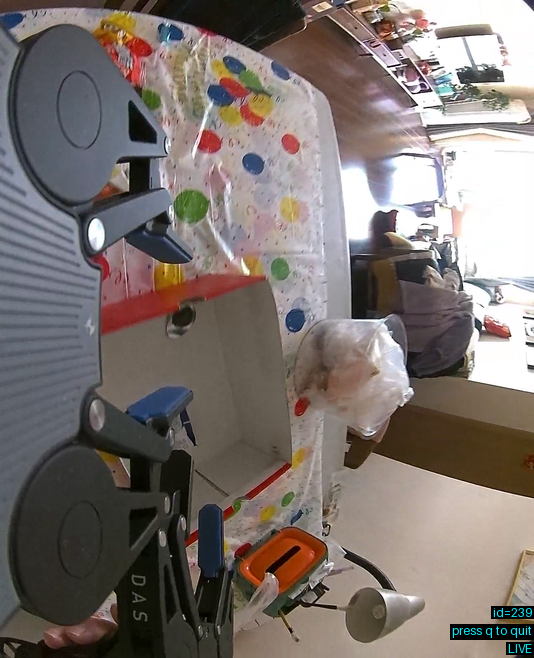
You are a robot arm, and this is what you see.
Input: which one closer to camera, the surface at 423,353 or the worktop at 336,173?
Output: The worktop at 336,173
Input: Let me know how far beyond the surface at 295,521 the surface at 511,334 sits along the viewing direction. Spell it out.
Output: One hundred sixty-nine centimetres
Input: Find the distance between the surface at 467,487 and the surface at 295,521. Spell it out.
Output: Eighty-three centimetres
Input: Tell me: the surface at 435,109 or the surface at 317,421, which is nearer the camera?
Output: The surface at 317,421
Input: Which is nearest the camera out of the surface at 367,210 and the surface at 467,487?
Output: The surface at 467,487
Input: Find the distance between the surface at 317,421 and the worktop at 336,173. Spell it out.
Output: Fifty-five centimetres
